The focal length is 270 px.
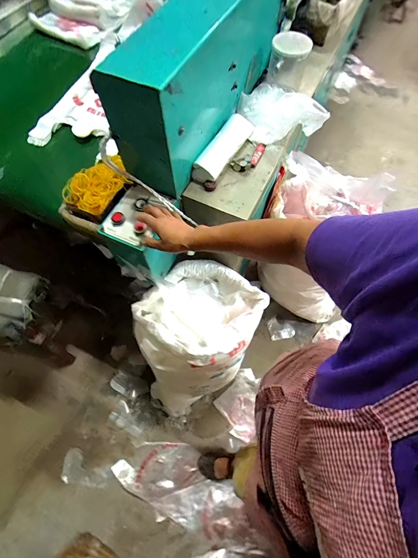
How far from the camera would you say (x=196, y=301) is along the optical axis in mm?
803

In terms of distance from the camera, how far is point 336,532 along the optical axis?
22.3cm

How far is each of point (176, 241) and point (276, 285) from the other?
0.686 metres

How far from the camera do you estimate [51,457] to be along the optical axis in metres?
1.066

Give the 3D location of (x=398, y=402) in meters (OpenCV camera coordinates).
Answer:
(0.136, 0.089, 0.195)

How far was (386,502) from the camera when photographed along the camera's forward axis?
19.0 cm

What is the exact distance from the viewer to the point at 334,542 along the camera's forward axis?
22.4 centimetres

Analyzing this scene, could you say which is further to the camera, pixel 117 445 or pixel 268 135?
pixel 117 445

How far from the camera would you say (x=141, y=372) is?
118.4 centimetres

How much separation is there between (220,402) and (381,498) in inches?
40.14

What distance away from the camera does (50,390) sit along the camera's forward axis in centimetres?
116.1

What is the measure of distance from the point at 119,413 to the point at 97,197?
2.934 ft

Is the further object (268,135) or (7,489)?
(7,489)

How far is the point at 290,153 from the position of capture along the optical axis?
0.801 meters

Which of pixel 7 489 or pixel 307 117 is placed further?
pixel 7 489

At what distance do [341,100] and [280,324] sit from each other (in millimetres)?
1519

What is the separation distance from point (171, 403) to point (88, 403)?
1.146ft

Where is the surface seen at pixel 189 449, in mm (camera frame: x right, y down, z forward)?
(-79, 673, 1081)

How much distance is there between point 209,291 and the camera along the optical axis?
0.827 meters

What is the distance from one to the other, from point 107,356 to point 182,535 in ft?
2.325

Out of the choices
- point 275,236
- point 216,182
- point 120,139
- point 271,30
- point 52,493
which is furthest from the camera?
point 52,493

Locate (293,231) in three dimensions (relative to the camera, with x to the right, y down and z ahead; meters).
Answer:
(0.121, -0.068, 0.387)

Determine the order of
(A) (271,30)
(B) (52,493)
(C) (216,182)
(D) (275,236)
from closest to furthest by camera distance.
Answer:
(D) (275,236) → (C) (216,182) → (A) (271,30) → (B) (52,493)
